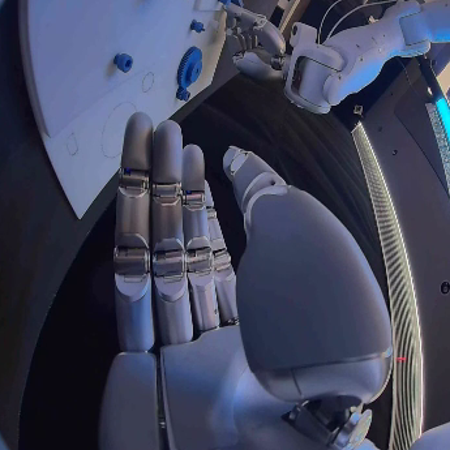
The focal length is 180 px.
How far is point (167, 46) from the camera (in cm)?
16.9
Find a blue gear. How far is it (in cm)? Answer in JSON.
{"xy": [189, 68], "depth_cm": 23.5}
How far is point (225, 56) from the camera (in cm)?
39.8
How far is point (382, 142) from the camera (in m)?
2.186
